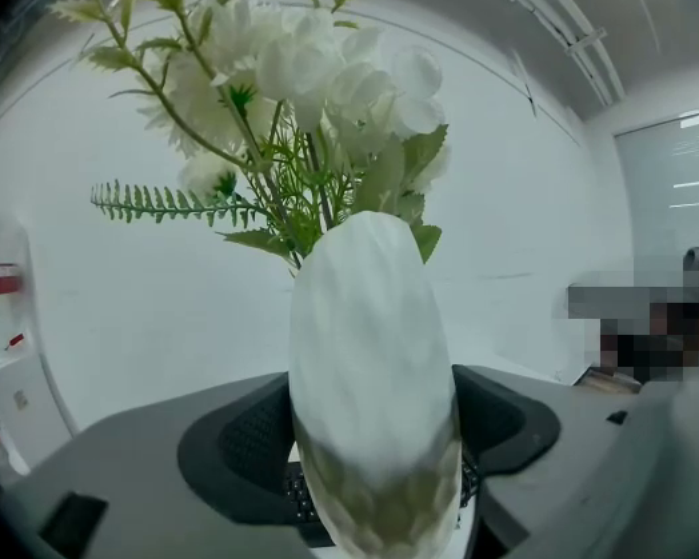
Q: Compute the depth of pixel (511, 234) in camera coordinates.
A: It's about 71.7 centimeters away.
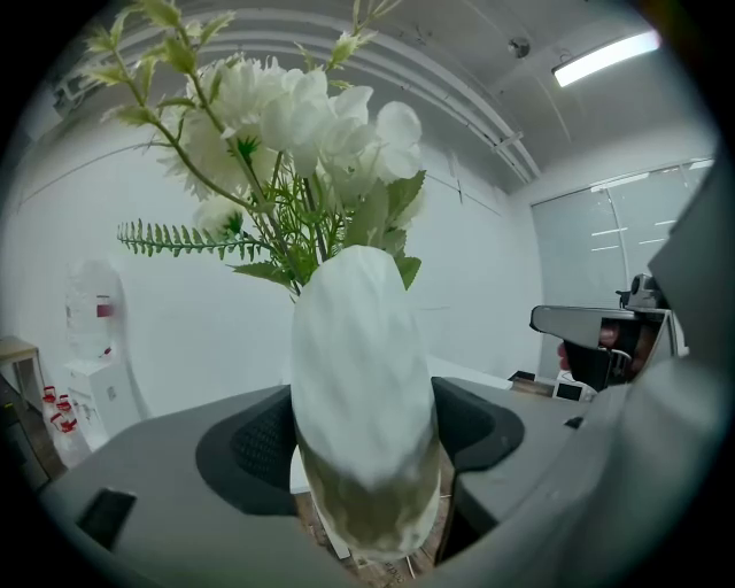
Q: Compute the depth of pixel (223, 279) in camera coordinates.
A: It's about 77.6 centimeters away.
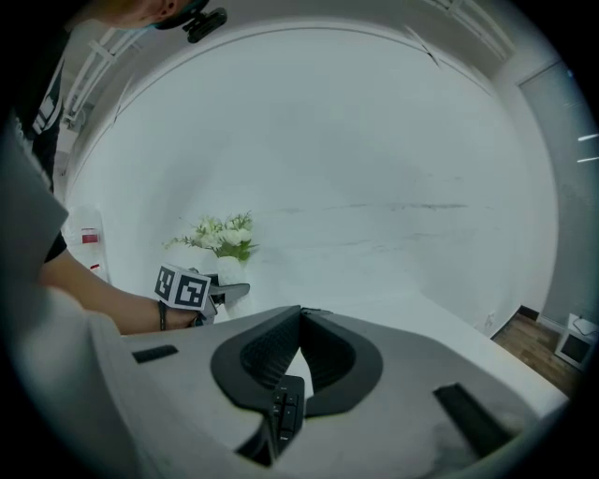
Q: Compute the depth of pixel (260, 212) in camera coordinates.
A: It's about 42.3 centimeters away.
